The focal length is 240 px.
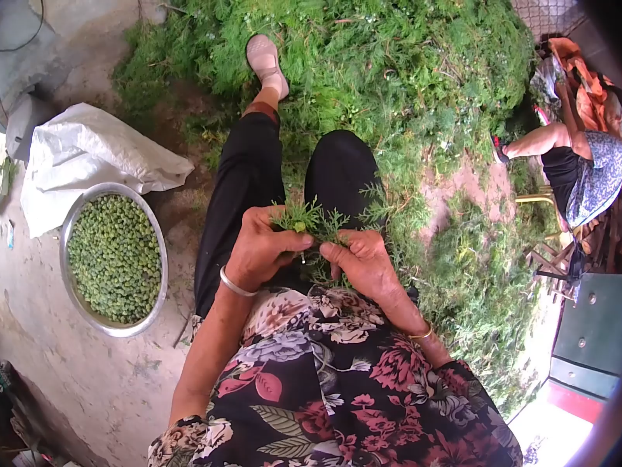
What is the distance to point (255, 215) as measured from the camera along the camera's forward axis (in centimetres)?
28.8

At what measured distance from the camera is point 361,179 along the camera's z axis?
40.1cm

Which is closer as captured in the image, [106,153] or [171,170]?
[106,153]

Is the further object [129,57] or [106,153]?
[129,57]

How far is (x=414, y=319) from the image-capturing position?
286mm

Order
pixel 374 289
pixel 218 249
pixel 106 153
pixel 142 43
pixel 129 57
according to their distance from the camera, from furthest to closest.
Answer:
pixel 129 57
pixel 142 43
pixel 106 153
pixel 218 249
pixel 374 289

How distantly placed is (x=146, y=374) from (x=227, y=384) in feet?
2.630

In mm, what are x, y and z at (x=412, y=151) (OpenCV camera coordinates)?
(372, -289, 772)

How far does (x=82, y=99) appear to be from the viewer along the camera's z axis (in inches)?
21.64

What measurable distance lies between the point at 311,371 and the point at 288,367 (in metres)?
0.023

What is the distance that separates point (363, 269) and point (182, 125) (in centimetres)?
76.5

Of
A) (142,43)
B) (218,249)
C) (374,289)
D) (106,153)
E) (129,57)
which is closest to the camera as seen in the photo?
(374,289)

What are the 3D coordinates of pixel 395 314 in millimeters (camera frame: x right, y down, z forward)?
(112, 105, 287)

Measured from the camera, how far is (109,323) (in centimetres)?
50.6

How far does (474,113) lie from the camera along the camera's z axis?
0.698 m

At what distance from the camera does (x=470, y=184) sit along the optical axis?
2.768ft

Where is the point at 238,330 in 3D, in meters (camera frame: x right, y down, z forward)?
(-0.092, 0.129, 0.286)

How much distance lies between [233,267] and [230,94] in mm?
608

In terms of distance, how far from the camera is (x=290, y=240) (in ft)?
0.925

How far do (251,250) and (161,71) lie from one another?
0.872m

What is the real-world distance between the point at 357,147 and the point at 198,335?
40.1cm

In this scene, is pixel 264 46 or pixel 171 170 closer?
pixel 264 46

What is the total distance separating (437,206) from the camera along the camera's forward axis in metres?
0.808
